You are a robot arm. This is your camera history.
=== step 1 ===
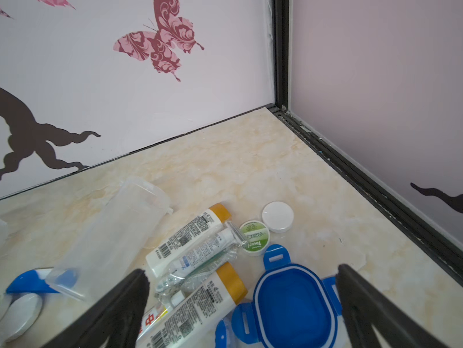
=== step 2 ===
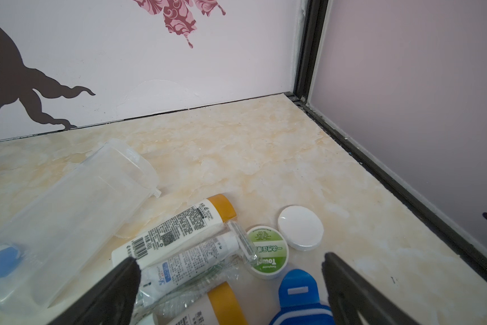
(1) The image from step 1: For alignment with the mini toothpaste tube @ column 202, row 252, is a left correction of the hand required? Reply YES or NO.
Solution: YES
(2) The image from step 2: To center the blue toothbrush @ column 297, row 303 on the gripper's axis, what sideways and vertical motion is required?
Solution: Roughly 5.5cm to the right and 8.3cm down.
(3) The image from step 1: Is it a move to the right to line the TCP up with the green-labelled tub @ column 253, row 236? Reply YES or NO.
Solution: YES
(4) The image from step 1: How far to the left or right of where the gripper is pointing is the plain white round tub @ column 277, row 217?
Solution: Around 5.1cm to the right.
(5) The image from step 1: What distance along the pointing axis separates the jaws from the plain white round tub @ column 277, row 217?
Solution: Around 16.3cm forward.
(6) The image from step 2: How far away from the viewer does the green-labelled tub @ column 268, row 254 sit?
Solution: Maybe 18.2cm.
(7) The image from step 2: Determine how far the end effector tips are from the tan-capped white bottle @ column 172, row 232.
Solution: It measures 11.0cm.
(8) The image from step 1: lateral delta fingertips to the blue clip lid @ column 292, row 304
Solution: Maybe 5.5cm to the right.
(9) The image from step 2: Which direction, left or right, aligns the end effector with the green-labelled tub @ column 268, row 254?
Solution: Looks like right.
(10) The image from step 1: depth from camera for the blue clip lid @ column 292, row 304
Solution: Roughly 21.4cm.
